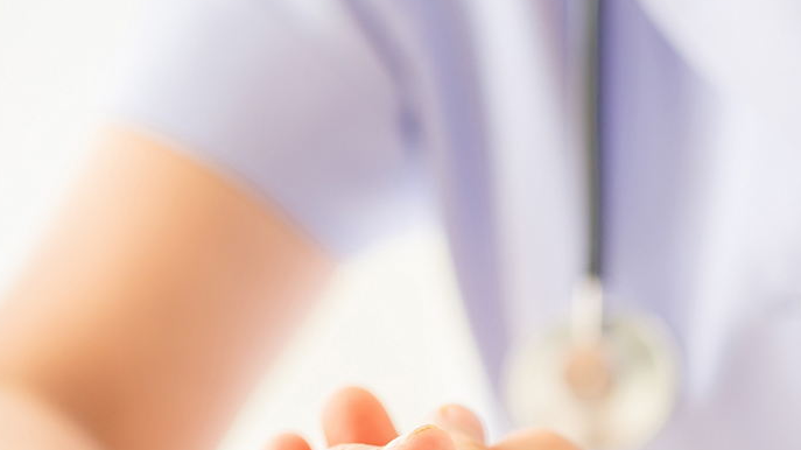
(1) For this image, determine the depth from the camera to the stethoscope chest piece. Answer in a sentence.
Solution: Looking through the camera, the stethoscope chest piece is about 56.0 cm away.
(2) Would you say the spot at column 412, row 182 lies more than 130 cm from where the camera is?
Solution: No.
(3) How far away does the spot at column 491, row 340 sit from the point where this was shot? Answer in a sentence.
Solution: Seen from the camera, the spot at column 491, row 340 lies at a depth of 63.8 cm.
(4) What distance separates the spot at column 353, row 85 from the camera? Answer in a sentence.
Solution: Measured from the camera, the spot at column 353, row 85 is 60.8 cm away.
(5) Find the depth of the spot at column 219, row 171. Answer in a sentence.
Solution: From the lens, the spot at column 219, row 171 is about 60.4 cm away.
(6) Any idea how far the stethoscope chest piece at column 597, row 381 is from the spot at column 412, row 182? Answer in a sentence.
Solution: A string stretched from the stethoscope chest piece at column 597, row 381 to the spot at column 412, row 182 would measure 13.0 cm.
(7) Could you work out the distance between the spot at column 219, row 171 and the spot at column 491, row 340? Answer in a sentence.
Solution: distance from the spot at column 219, row 171 to the spot at column 491, row 340 is roughly 9.4 cm
